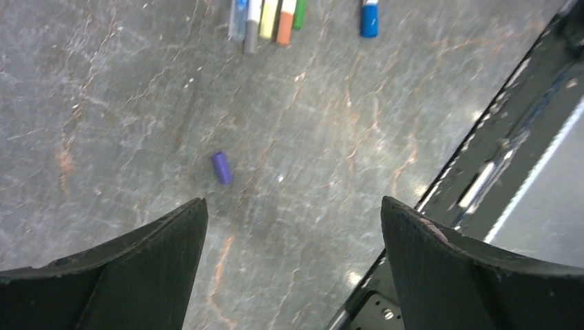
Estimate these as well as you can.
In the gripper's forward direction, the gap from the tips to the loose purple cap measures 10 cm.
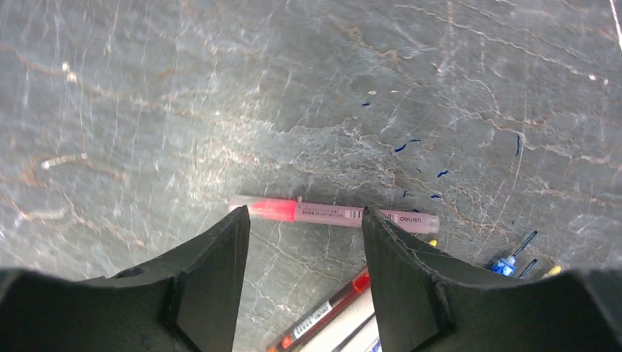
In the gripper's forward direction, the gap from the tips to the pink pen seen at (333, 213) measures 2 cm.
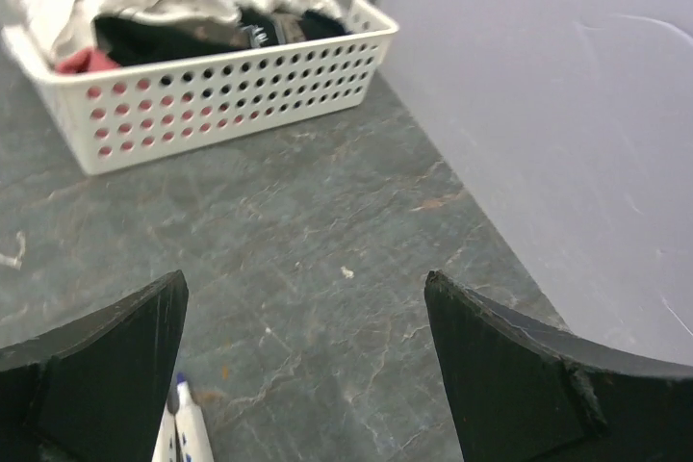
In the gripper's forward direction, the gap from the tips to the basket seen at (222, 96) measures 19 cm.
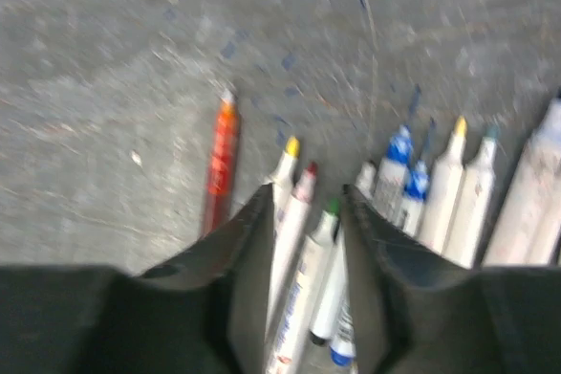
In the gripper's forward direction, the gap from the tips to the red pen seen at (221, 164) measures 3 cm.
